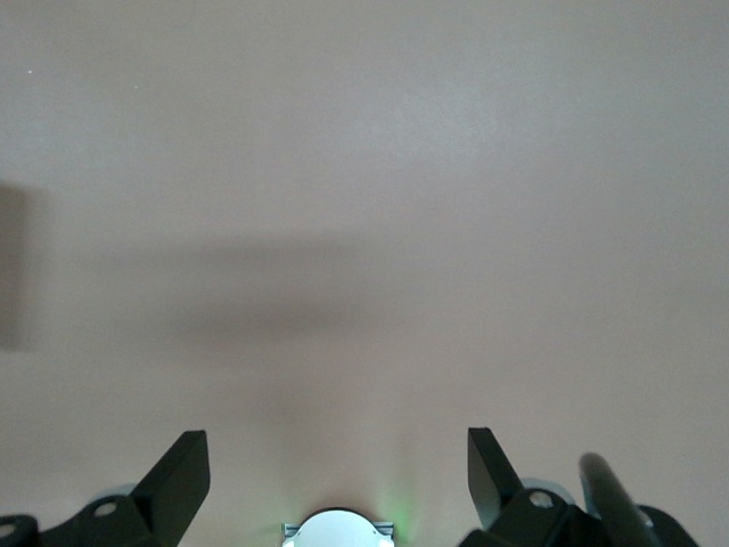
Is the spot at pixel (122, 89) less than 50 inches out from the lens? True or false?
true
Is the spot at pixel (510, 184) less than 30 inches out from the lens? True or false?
true
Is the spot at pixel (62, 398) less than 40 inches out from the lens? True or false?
true
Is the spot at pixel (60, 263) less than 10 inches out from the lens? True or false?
false
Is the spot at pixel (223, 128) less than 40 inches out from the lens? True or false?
true
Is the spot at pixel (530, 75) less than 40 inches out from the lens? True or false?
true
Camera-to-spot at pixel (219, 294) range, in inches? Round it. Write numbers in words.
twenty-six inches
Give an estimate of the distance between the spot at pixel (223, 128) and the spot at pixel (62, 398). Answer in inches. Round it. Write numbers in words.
twenty inches
